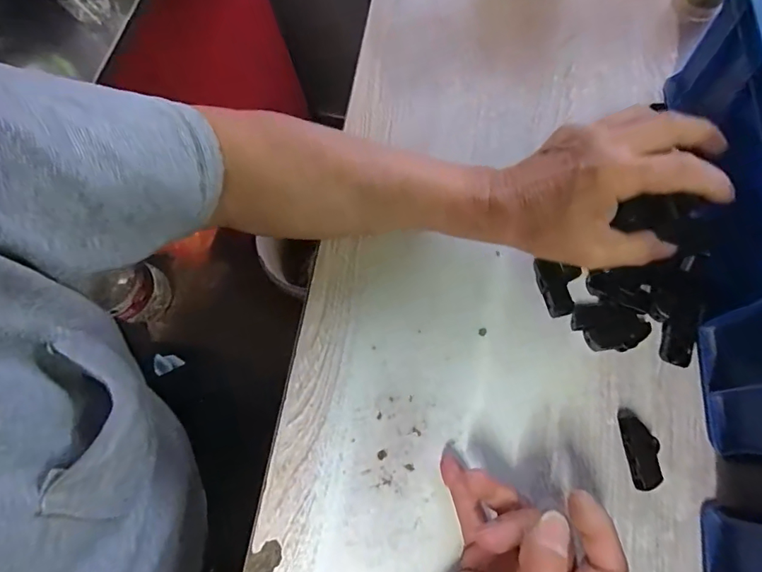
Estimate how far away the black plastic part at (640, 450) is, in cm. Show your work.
Endpoints: (627, 408), (649, 491)
True size ≈ 5.9 cm
Size in pixels = √((649 − 627)² + (491 − 408)²) = 86 px
Focal length ≈ 460 px
Depth = focal length × true size / size in pixels = 460 × 5.9 / 86 = 31.6 cm
